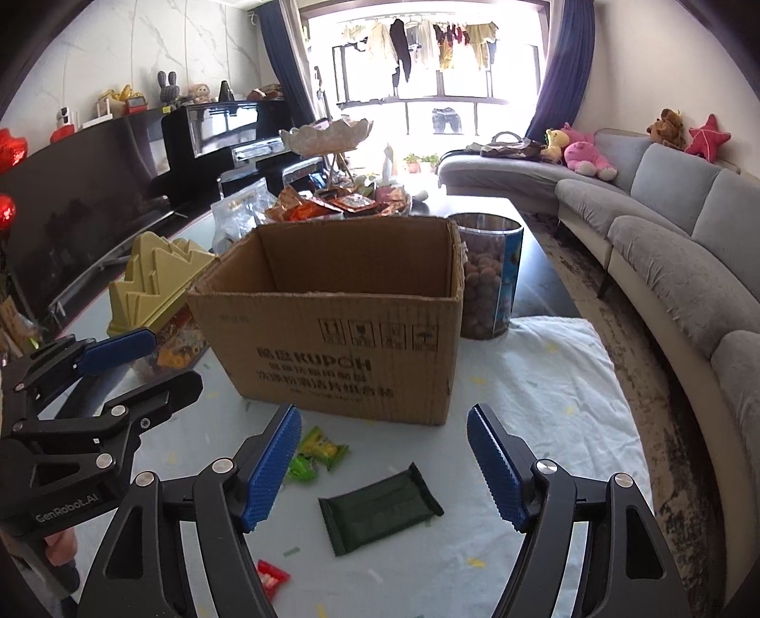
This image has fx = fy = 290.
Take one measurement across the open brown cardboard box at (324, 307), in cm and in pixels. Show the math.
Physical span ≈ 20.1 cm
Opposite edges: (314, 410), (333, 221)
Span in the image = √((333 - 314)² + (410 - 221)²) = 190 px
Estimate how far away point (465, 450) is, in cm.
24.4
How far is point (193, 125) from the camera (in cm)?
114.7
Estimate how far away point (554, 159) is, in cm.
168.8
